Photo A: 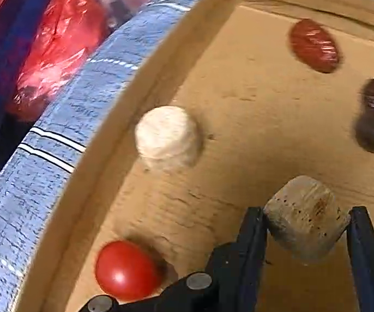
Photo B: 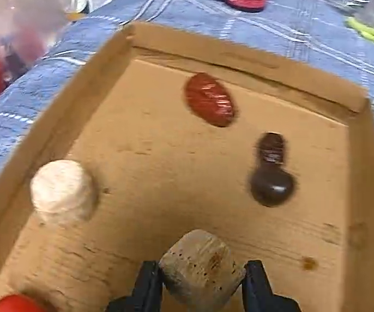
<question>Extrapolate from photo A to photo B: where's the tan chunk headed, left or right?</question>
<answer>Left.</answer>
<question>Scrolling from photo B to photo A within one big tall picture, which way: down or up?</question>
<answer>Down.</answer>
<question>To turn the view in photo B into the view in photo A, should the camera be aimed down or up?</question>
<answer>Down.</answer>
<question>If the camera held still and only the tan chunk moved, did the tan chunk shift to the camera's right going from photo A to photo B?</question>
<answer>No.</answer>
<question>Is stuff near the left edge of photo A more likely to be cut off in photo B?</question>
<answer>Yes.</answer>
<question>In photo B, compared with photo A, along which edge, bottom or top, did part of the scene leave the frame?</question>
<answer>Bottom.</answer>
